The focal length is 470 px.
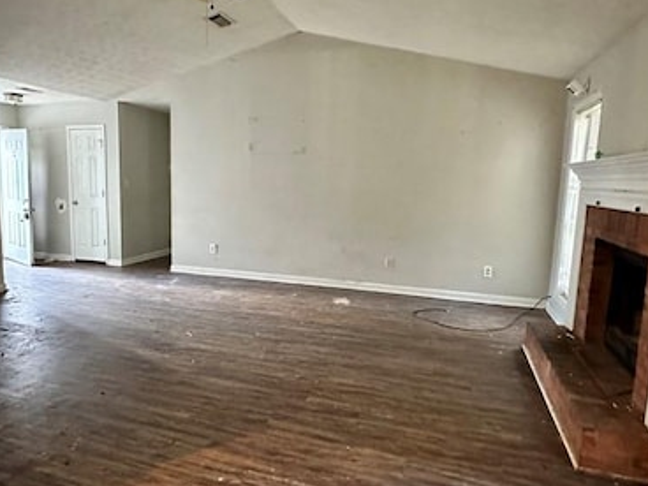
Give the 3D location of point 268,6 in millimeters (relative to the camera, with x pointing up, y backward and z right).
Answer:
(2418, -4794, -586)

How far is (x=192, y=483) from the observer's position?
2.17 meters

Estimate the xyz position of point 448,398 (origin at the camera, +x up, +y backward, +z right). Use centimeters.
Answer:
(-103, -322, 80)

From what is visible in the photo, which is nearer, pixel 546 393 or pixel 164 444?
pixel 164 444

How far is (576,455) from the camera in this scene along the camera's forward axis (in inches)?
97.5

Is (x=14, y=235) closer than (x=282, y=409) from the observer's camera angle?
No

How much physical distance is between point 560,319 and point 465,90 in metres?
2.65

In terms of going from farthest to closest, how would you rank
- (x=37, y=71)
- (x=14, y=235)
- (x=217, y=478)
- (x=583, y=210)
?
(x=14, y=235)
(x=37, y=71)
(x=583, y=210)
(x=217, y=478)

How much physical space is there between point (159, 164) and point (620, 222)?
6.75m

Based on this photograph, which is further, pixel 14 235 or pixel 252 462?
pixel 14 235

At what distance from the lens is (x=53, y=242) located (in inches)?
292

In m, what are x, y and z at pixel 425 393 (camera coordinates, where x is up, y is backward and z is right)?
(-1.02, -3.28, 0.67)

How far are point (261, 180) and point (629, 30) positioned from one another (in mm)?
4173

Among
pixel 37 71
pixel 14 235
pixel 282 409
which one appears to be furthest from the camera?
pixel 14 235

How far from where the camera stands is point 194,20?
189 inches

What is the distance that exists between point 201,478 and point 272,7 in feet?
14.5

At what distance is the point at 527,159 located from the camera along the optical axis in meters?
5.42

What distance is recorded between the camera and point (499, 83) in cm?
540

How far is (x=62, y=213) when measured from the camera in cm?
730

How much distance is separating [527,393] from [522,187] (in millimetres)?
2815

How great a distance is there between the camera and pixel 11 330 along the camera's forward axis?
409 centimetres

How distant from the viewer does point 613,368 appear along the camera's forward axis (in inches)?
121

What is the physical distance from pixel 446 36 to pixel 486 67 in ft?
3.82
